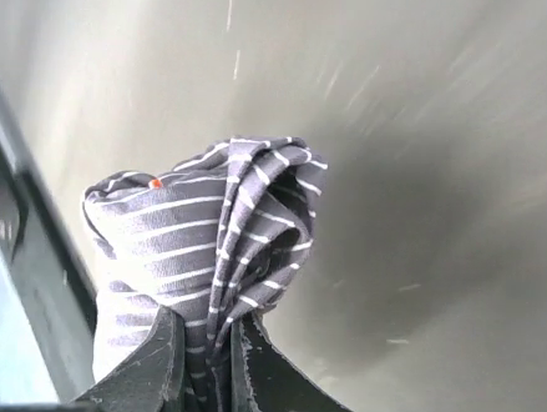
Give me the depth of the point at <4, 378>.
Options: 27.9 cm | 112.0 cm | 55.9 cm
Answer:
55.9 cm
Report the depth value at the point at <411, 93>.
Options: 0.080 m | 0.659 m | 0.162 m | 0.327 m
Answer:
0.162 m
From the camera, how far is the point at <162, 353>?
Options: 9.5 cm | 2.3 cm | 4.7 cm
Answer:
9.5 cm
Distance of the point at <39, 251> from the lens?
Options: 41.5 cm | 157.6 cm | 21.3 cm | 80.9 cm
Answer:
41.5 cm
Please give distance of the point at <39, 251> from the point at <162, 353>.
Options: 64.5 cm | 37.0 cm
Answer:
37.0 cm
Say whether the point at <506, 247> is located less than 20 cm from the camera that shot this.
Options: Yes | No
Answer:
Yes
